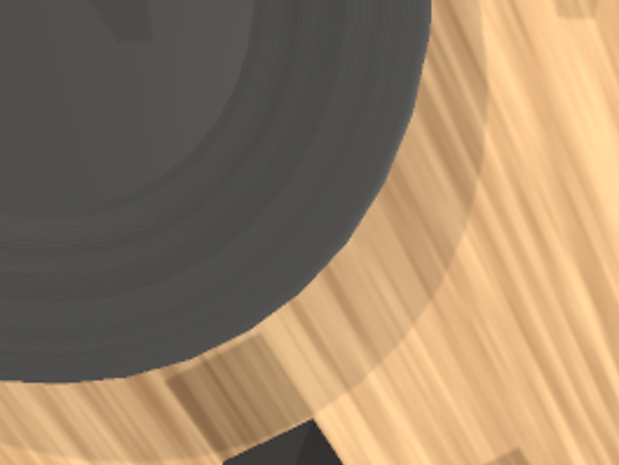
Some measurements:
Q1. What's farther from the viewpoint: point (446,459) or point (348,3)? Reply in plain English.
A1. Point (446,459) is the farther one.

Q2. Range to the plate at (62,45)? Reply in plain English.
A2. That's 0.261 meters.

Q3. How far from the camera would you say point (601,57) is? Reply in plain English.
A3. 0.233 meters or so.

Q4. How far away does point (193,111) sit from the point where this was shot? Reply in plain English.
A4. The camera is 0.258 meters from point (193,111).

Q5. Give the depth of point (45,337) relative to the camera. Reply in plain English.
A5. Roughly 0.271 meters.

